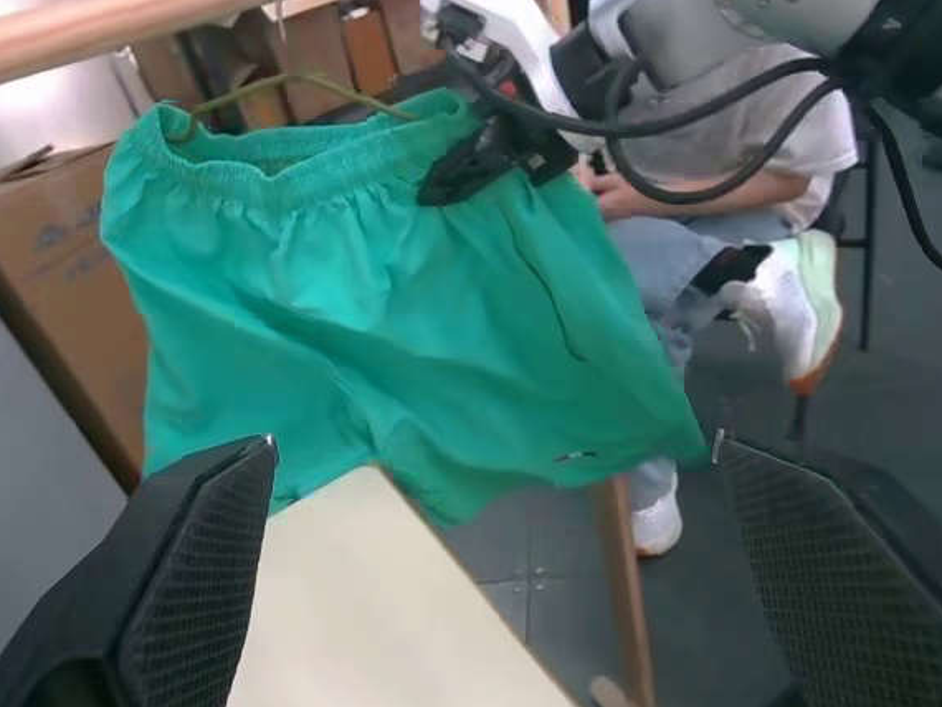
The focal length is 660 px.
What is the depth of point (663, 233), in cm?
98.2
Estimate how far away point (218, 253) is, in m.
0.41
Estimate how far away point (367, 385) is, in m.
0.45
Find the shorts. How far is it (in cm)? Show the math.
Pixel: (382, 313)
Edge pixels: (144, 321), (637, 297)
Size in pixels = sqrt((637 - 144)^2 + (321 - 297)^2) = 494 px
Actual size ≈ 31.3 cm
Distance = focal length * actual size / size in pixels = 660 * 31.3 / 494 = 41.8 cm
